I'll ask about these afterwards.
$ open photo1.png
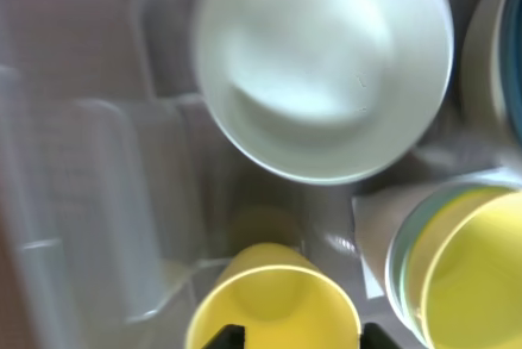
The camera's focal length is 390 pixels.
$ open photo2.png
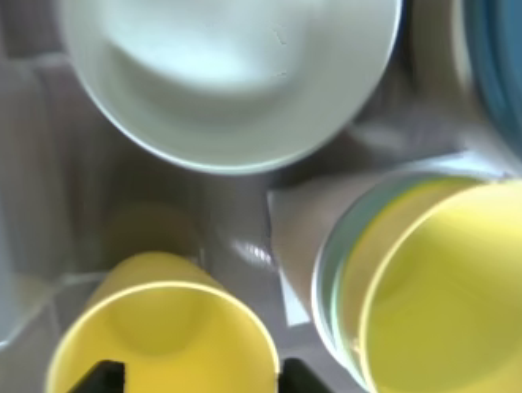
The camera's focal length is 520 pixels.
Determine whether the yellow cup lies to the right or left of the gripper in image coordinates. Right
